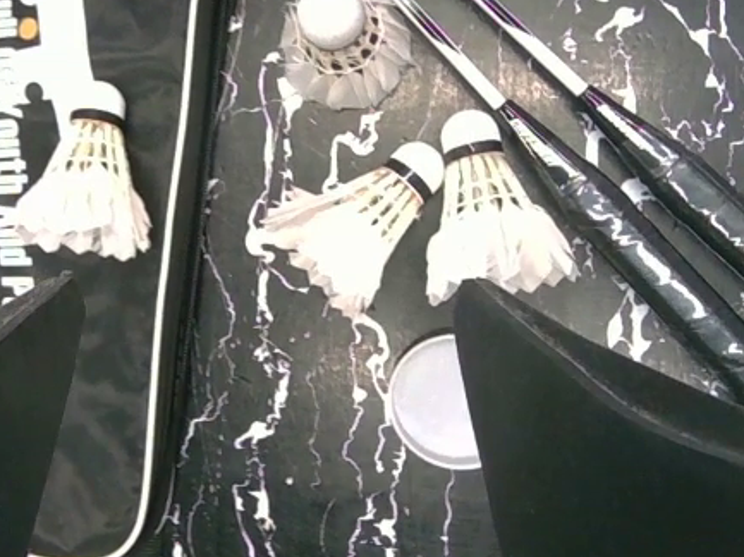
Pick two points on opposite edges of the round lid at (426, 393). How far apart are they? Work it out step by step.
Actual size ≈ 6.1 cm
Edges: (416, 345), (441, 466)
Size in the image = √((441 - 416)² + (466 - 345)²) = 124 px
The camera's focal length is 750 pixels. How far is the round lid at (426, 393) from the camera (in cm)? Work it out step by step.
Depth = focal length · actual size / size in the image = 750 · 6.1 / 124 = 36.9 cm
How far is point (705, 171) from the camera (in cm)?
31.7
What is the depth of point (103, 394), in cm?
38.5
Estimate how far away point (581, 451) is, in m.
0.090
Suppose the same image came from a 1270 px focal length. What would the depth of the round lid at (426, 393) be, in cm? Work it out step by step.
Depth = focal length · actual size / size in the image = 1270 · 6.1 / 124 = 62.5 cm
